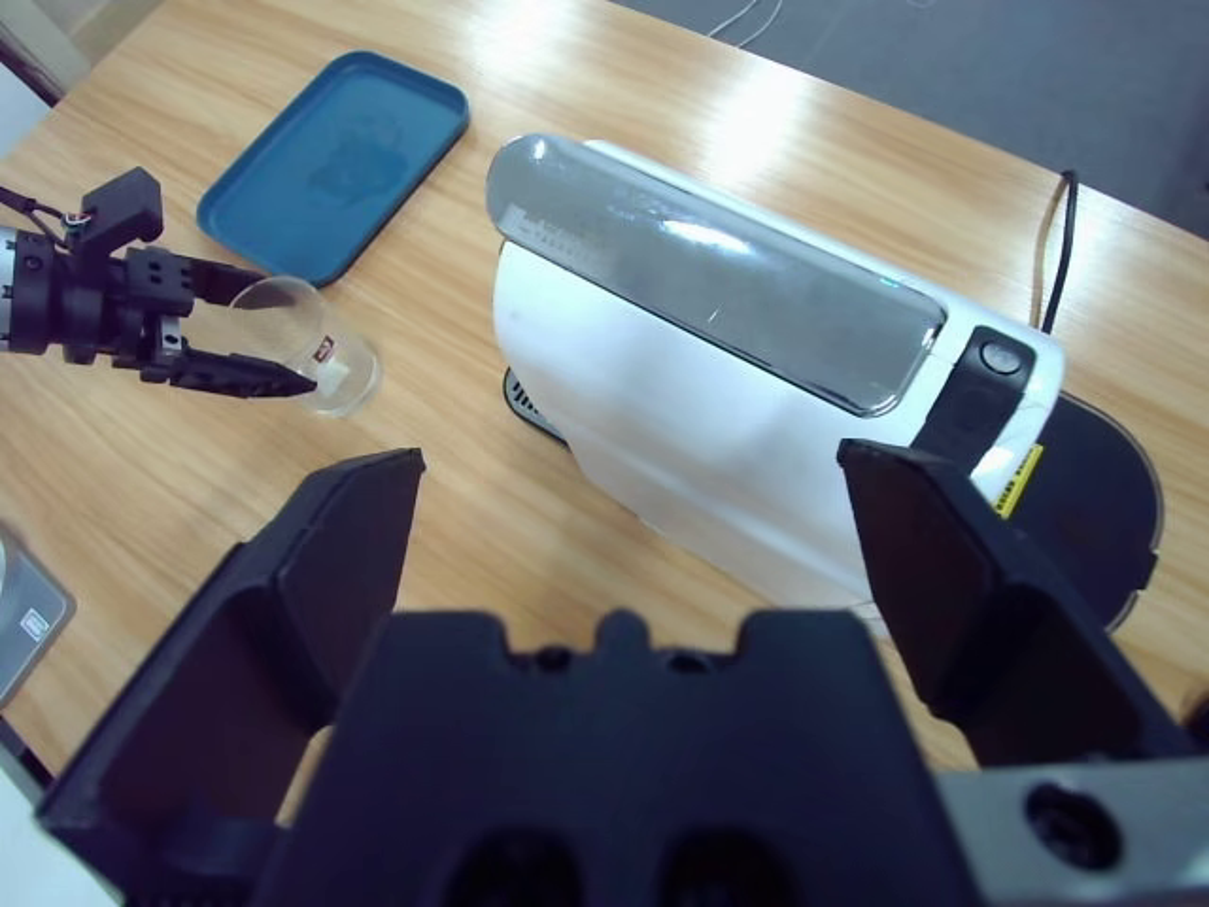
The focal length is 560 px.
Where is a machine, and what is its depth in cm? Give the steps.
Pixel: (699, 378)
Endpoints: (493, 311), (1160, 516)
Size in pixels = √((1160 − 493)² + (516 − 311)²) = 698 px
Real size ≈ 26.7 cm
Depth = focal length × real size ÷ size in pixels = 560 × 26.7 ÷ 698 = 21.4 cm
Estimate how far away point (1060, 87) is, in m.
1.380
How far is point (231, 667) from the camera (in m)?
0.068
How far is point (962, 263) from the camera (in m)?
0.429
